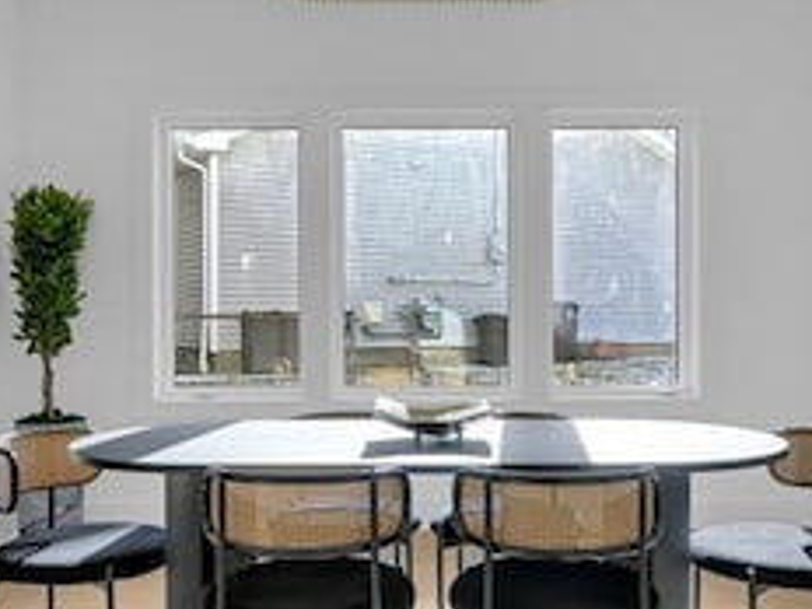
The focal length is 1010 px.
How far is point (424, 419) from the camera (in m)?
3.139
